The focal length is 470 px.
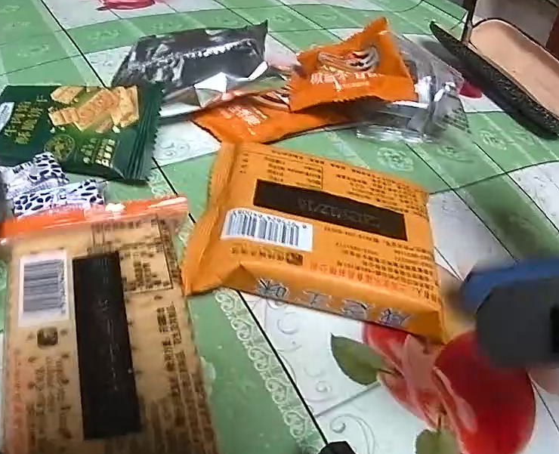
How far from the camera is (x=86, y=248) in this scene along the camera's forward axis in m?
0.136

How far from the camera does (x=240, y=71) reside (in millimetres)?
216

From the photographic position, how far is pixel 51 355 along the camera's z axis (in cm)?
10.9

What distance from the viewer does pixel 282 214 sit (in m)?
0.169

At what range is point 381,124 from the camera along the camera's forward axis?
0.257 meters

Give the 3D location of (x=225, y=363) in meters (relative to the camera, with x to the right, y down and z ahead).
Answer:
(-0.016, 0.043, 0.141)

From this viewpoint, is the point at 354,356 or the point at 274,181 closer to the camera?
the point at 354,356

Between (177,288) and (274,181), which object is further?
(274,181)

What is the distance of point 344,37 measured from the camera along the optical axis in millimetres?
372

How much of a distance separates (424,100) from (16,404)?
24.2 centimetres

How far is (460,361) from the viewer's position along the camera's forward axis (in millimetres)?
163

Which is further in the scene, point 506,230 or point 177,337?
point 506,230

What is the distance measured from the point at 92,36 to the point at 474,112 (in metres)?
0.282

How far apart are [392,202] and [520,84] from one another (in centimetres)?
29.5

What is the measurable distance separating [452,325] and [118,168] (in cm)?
15.0

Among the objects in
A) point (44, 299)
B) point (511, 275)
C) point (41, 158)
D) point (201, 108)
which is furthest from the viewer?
point (201, 108)

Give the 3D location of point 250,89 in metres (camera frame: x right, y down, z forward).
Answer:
(-0.011, -0.067, 0.220)

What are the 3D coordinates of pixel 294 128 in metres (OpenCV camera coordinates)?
(0.009, -0.050, 0.234)

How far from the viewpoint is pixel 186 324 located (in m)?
0.125

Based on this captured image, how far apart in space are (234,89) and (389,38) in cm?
10.6

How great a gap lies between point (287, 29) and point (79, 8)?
17.6cm

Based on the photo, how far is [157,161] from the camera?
0.206 m

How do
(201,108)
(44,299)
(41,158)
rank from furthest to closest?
(201,108)
(41,158)
(44,299)
